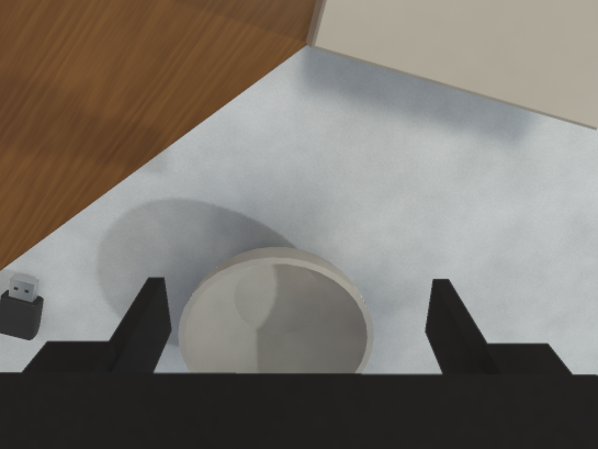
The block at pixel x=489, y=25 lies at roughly 0.131 m from the camera.
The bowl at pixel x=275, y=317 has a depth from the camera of 0.232 m.
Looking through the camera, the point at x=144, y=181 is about 0.202 m away.
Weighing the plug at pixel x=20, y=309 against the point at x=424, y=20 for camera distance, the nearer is the point at x=424, y=20.
